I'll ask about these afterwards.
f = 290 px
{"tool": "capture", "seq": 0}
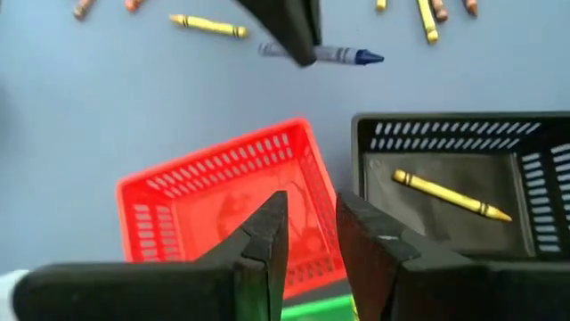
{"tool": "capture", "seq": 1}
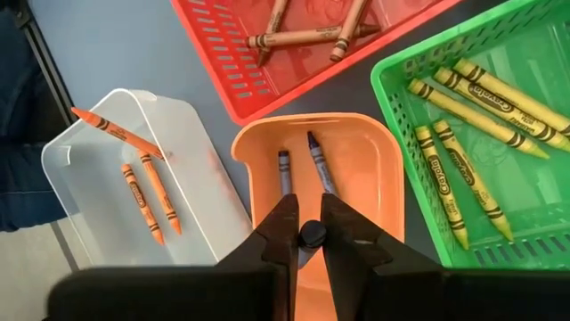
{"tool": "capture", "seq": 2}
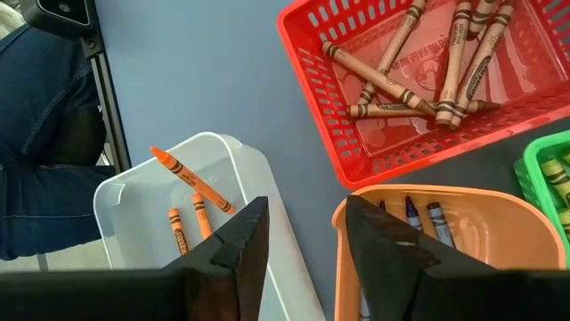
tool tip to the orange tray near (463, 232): 5.3 inches
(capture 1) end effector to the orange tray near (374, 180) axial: 3.8 inches
